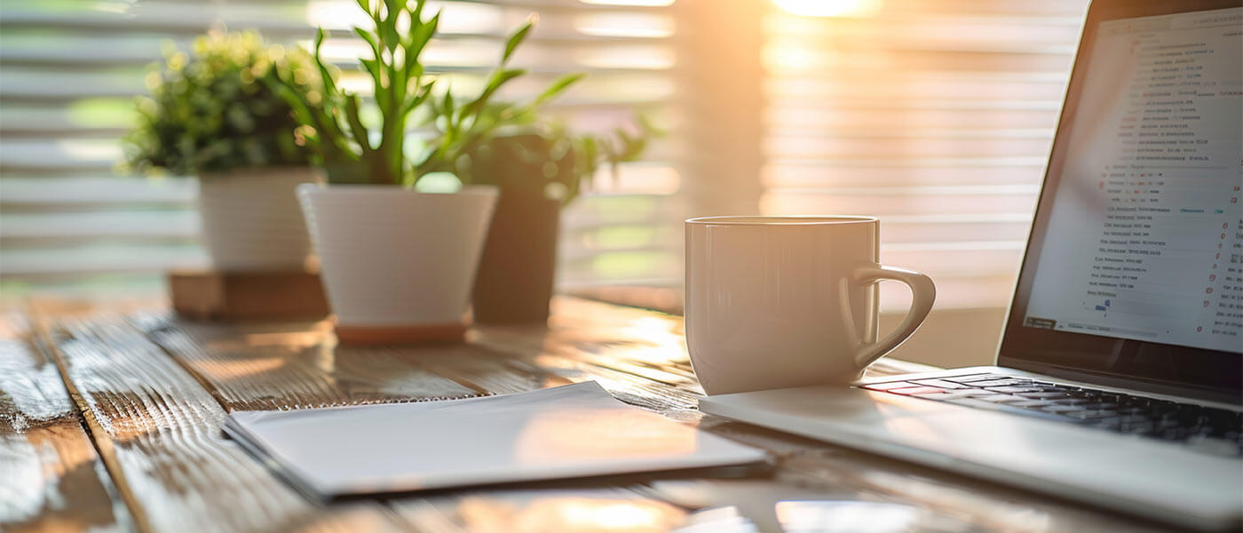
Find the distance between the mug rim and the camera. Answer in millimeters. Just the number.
823
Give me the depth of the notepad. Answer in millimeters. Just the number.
679
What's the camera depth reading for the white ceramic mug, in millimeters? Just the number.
760
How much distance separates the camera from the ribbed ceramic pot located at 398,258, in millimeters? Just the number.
1045
